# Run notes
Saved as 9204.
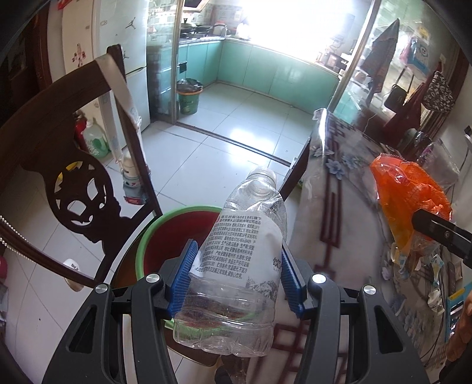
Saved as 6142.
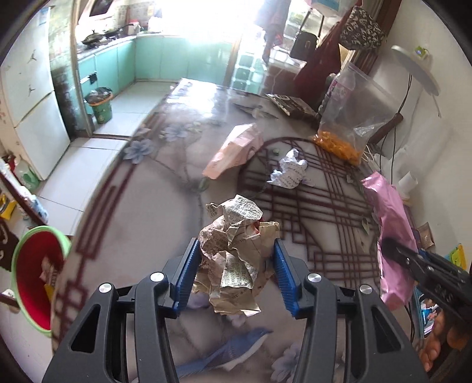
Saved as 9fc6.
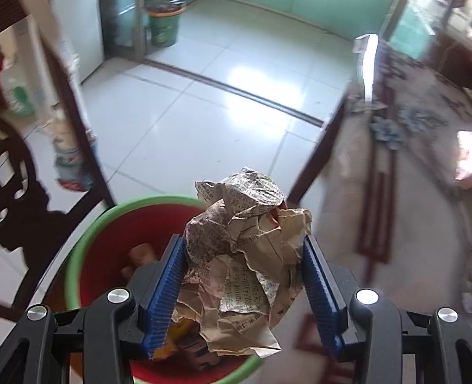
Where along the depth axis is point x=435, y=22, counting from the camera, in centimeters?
75 cm
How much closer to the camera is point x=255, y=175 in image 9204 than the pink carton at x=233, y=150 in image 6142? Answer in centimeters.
8 cm
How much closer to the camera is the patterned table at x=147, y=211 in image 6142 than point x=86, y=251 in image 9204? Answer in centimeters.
54 cm
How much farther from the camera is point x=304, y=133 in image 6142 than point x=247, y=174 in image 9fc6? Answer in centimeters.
35 cm
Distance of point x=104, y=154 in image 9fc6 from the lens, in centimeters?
116 cm
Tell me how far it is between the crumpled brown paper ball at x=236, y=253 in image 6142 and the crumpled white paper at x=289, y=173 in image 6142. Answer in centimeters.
22 cm
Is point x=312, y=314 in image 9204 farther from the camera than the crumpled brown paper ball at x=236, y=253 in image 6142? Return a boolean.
False
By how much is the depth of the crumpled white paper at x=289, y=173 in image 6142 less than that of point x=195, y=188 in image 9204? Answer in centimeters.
90 cm
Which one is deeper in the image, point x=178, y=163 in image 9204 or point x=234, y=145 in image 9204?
Point x=234, y=145 in image 9204
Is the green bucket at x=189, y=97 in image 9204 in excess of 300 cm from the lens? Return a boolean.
False
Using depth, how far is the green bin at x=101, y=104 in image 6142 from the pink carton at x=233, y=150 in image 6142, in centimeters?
178 cm
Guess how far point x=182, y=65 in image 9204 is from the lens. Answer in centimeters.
147 cm
